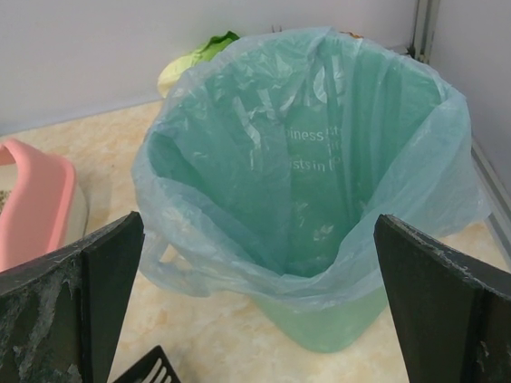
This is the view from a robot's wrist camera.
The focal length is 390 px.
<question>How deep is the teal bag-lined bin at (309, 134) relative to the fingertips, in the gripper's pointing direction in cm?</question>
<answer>21.4</answer>
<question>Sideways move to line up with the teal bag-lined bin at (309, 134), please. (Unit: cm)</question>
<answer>right 4.8</answer>
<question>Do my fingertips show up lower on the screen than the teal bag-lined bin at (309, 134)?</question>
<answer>yes</answer>
